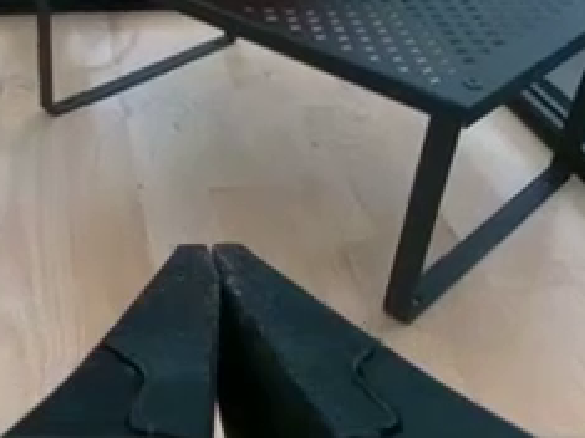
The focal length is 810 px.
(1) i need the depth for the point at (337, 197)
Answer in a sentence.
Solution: The point at (337, 197) lies at roughly 545 mm from the camera.
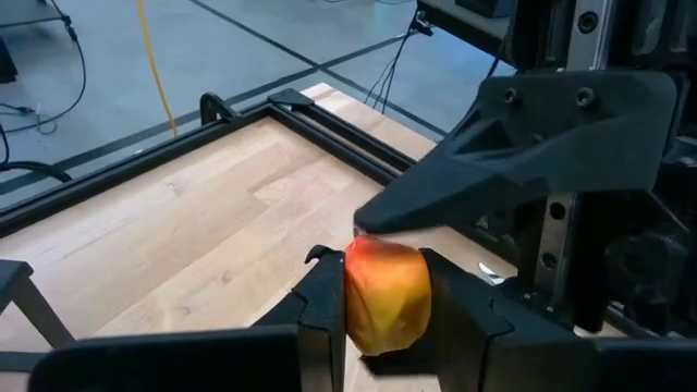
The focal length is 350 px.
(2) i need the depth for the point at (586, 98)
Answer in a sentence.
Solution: The point at (586, 98) lies at roughly 96 mm from the camera.
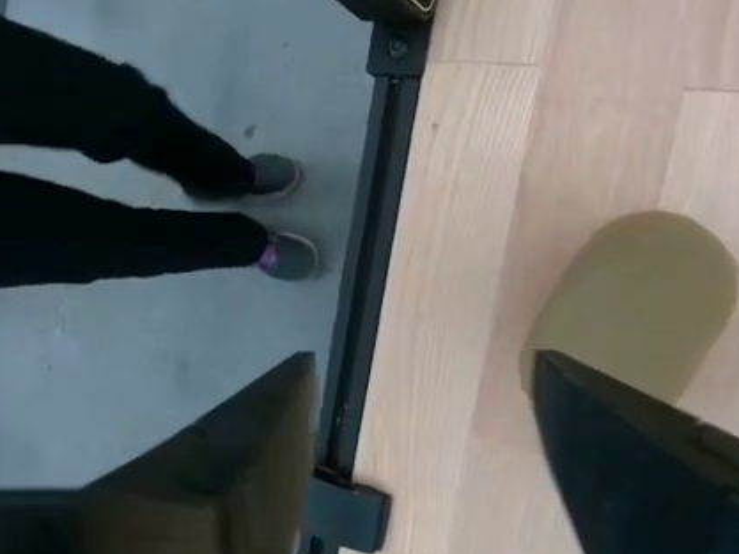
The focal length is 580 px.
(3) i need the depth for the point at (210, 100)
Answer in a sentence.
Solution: The point at (210, 100) lies at roughly 1331 mm from the camera.
